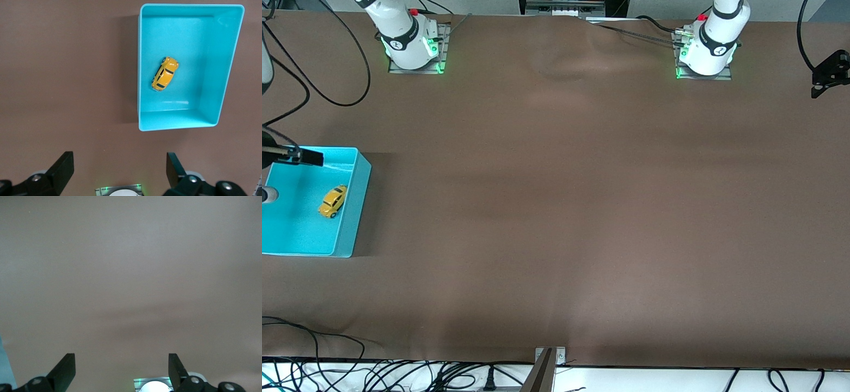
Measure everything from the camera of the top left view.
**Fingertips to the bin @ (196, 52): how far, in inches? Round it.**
17 in

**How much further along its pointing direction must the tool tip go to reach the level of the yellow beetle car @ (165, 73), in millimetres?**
312 mm

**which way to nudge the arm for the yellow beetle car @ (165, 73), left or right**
Right

